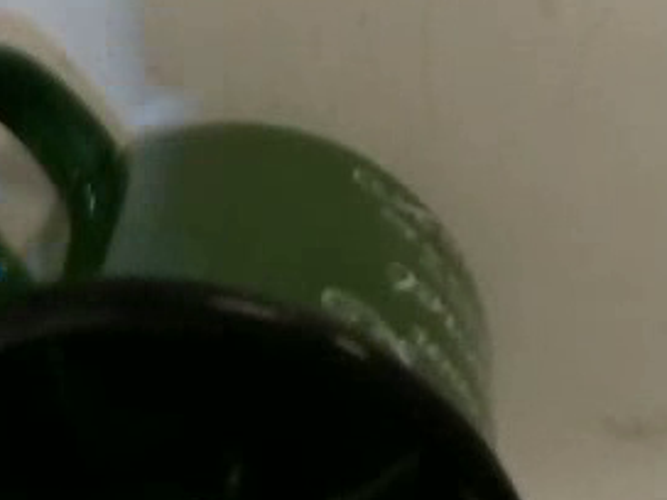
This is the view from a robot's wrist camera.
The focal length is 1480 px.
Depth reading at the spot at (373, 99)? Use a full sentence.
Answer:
Seen from the camera, the spot at (373, 99) lies at a depth of 231 mm.
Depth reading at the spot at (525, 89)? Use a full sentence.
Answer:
Seen from the camera, the spot at (525, 89) lies at a depth of 228 mm.
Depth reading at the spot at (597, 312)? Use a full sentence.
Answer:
Seen from the camera, the spot at (597, 312) lies at a depth of 242 mm.
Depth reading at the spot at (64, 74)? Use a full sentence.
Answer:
Seen from the camera, the spot at (64, 74) lies at a depth of 233 mm.
